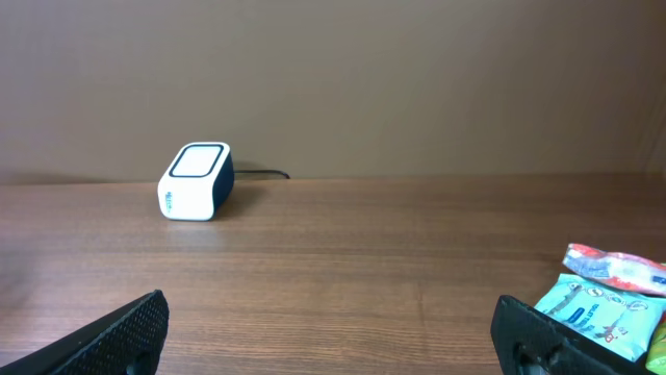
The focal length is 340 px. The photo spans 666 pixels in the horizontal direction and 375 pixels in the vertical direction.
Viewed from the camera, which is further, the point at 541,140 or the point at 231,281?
the point at 541,140

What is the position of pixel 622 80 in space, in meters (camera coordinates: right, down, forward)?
(0.473, -0.170, 0.540)

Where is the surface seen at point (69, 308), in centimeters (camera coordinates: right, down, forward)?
(-28.3, 13.3, 36.3)

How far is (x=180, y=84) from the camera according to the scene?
58.1cm

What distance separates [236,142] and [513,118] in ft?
1.613

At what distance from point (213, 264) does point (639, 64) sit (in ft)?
2.313

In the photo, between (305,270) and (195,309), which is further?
(305,270)

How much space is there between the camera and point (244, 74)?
0.568 meters

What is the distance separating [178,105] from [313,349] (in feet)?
1.595

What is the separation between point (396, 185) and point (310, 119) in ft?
0.633

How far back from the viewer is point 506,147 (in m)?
0.601

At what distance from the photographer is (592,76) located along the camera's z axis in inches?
21.26

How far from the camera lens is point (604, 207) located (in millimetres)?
499

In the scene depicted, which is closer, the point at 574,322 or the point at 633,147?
the point at 574,322

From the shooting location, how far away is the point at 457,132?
0.594 metres

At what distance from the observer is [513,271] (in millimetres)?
385

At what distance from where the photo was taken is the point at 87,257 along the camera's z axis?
447mm
